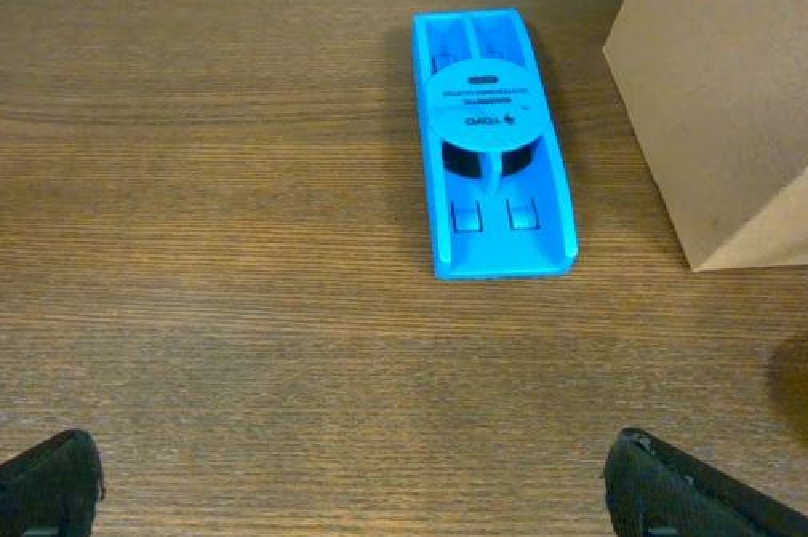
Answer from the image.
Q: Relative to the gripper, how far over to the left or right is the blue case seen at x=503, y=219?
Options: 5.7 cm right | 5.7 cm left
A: 5.7 cm right
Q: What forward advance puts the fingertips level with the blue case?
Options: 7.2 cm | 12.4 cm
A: 12.4 cm
